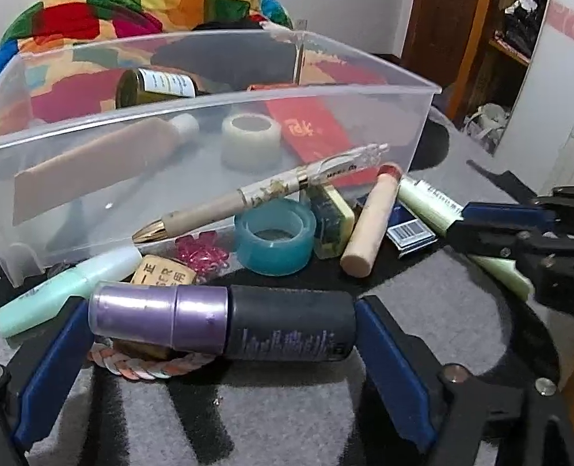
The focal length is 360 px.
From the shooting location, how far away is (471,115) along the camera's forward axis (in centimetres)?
143.9

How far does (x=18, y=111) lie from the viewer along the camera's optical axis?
6.55 inches

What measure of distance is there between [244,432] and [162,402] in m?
0.03

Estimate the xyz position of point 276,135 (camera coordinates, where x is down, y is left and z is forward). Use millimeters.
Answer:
(-44, 4, 158)

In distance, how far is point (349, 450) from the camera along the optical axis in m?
0.11

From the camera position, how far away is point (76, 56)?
20.3cm

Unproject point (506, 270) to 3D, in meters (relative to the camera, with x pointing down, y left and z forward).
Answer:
(0.023, -0.124, 0.170)

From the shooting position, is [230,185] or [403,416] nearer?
[403,416]

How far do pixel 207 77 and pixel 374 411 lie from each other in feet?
0.89

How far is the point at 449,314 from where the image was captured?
0.16 meters

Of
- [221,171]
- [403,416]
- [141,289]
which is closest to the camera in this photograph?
[403,416]

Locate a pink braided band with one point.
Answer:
(157,368)

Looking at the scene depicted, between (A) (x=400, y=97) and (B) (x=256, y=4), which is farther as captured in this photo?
(B) (x=256, y=4)

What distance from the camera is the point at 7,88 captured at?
14.1 centimetres

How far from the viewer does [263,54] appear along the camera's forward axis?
0.28 meters

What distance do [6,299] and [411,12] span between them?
8.697ft

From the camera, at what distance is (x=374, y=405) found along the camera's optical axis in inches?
4.75

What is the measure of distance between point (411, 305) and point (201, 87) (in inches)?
9.27
